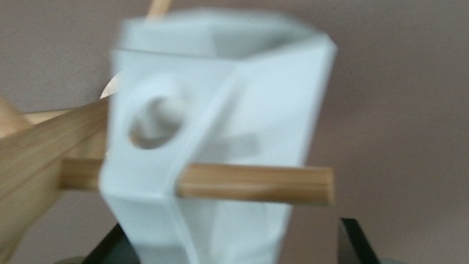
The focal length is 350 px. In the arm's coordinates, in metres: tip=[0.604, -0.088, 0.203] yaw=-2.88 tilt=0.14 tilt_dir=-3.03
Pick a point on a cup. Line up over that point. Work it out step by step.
Cup: pixel (236, 238)
Going straight down, the gripper lands at: (239, 240)
Offset right in the image ≈ -0.002 m
Offset up in the image ≈ 0.008 m
Image right, in the arm's axes = (cos(yaw), sin(yaw)) = (cos(-2.88), sin(-2.88)) = (-0.966, -0.259)
Image up, in the arm's axes = (-sin(yaw), cos(yaw)) = (0.259, -0.966)
Move = offset right × image right + offset up × image up = -0.002 × (-0.966, -0.259) + 0.008 × (0.259, -0.966) = (0.004, -0.007) m
Target = tip + move = (0.604, -0.088) + (0.004, -0.007) = (0.608, -0.095) m
Length of the move = √(0.004² + (-0.007)²) = 0.008 m
Lined up to begin with (within 0.02 m)? 0.008 < 0.02, so yes
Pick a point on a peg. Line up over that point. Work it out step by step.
Peg: pixel (258, 184)
Going straight down, the gripper lands at: (239, 240)
Offset right in the image ≈ 0.002 m
Offset up in the image ≈ 0.050 m
Image right, in the arm's axes = (cos(yaw), sin(yaw)) = (cos(-2.88), sin(-2.88)) = (-0.966, -0.259)
Image up, in the arm's axes = (-sin(yaw), cos(yaw)) = (0.259, -0.966)
Move = offset right × image right + offset up × image up = 0.002 × (-0.966, -0.259) + 0.050 × (0.259, -0.966) = (0.011, -0.049) m
Target = tip + move = (0.604, -0.088) + (0.011, -0.049) = (0.615, -0.137) m
Length of the move = √(0.011² + (-0.049)²) = 0.050 m
Lined up to begin with (within 0.02 m)? 0.050 ≥ 0.02, so no
